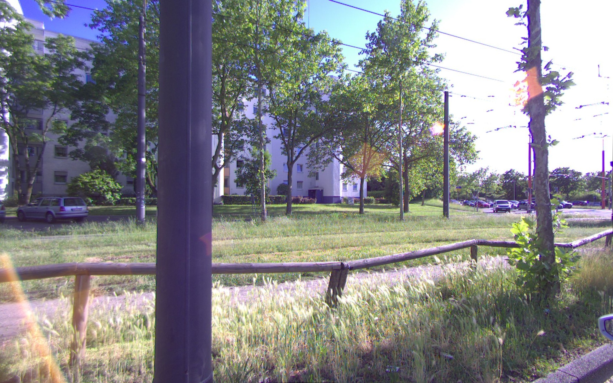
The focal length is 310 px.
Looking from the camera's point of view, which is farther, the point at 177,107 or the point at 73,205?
the point at 73,205

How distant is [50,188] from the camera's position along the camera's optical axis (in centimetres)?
3432

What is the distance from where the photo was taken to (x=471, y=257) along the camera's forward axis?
7.41 metres

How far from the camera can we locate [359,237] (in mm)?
9989

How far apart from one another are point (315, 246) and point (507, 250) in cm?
471

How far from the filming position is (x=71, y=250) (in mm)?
7590

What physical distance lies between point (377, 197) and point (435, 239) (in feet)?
156

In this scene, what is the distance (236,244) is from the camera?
838 cm

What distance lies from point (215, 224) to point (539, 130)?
12053mm

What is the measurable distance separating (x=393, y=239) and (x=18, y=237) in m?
10.8

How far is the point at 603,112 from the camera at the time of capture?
18.2 metres

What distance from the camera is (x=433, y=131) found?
29.2 metres

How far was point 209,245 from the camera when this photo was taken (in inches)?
320

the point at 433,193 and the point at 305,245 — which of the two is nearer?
the point at 305,245

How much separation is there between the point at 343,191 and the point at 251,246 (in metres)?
51.0

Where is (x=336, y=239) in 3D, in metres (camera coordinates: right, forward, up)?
(0.86, 9.58, -1.33)

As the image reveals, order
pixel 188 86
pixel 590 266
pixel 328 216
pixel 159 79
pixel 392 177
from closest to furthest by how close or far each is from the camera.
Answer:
pixel 159 79 → pixel 188 86 → pixel 590 266 → pixel 328 216 → pixel 392 177

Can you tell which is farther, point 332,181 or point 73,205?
point 332,181

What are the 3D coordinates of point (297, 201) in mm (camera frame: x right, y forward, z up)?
(-1499, 42352, -1020)

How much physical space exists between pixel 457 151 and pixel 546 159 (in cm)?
3355

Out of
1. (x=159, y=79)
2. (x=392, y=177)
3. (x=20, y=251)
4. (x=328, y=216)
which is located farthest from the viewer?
(x=392, y=177)

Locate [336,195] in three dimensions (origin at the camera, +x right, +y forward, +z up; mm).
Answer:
(4513, 52192, -266)

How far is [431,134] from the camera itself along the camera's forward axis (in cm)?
3259
